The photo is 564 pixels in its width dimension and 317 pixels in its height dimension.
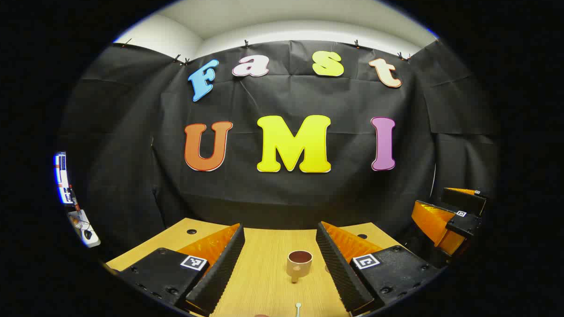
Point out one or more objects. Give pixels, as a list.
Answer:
- toothbrush (298, 316)

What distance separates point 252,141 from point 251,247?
60.9 cm

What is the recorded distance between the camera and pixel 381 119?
0.719 meters

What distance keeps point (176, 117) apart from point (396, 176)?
4.719 ft

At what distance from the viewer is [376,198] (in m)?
0.667

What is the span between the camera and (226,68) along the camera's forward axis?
32.88 inches

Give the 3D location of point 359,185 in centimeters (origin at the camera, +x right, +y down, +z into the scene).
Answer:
(42.4, 16.3, 72.4)

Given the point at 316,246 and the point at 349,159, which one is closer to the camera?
the point at 316,246

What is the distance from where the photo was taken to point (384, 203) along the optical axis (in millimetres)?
638

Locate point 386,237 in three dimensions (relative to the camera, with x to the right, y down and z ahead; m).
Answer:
(0.477, 0.404, 0.459)

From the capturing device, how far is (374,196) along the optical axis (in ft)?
2.219

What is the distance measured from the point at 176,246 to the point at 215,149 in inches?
24.82

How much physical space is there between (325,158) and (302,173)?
0.517 ft

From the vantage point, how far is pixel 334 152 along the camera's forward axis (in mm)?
797

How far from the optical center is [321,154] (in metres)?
0.798

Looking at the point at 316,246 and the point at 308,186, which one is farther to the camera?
the point at 308,186

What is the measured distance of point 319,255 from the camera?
43.7cm

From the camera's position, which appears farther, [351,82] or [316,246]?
[351,82]
